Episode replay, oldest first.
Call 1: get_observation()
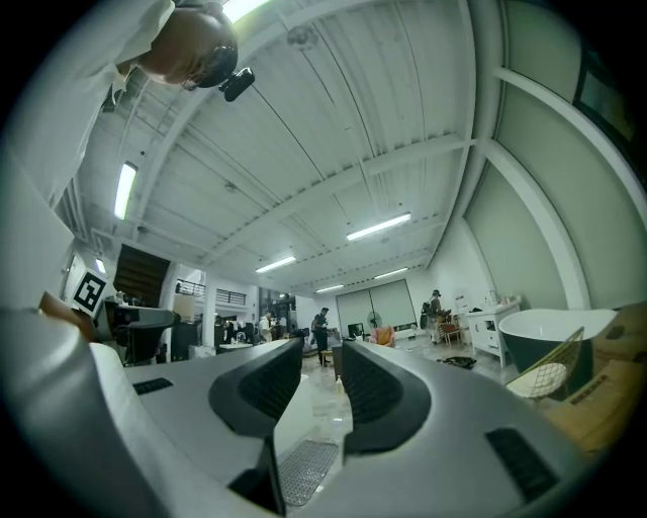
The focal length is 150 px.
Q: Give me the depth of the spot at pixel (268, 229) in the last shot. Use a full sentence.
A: Along the camera's viewing axis, the spot at pixel (268, 229) in the last shot is 2.84 meters out.
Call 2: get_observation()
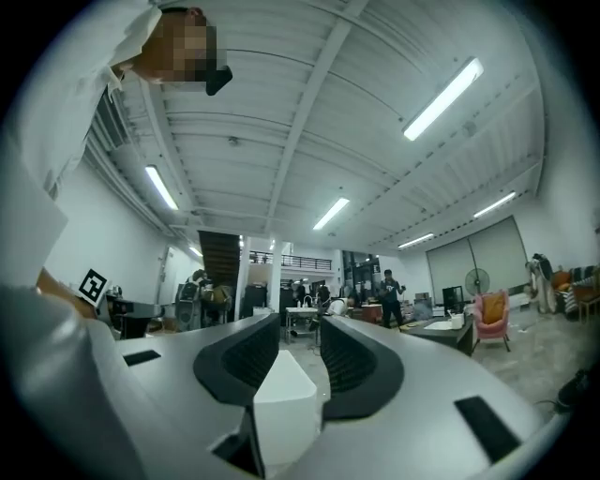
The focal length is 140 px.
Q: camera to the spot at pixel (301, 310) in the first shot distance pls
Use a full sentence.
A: The estimated depth of the spot at pixel (301, 310) in the first shot from the camera is 5.16 meters.
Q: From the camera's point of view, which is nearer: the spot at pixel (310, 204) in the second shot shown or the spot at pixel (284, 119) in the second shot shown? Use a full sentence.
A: Of the two, the spot at pixel (310, 204) in the second shot shown and the spot at pixel (284, 119) in the second shot shown, the one nearest the camera is the spot at pixel (284, 119) in the second shot shown.
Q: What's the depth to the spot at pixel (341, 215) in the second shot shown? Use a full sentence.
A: The distance from the camera to the spot at pixel (341, 215) in the second shot shown is 3.24 meters.
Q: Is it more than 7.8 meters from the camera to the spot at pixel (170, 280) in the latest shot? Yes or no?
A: no
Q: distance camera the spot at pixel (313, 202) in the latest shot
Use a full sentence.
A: From the lens, the spot at pixel (313, 202) in the latest shot is about 2.83 meters away.
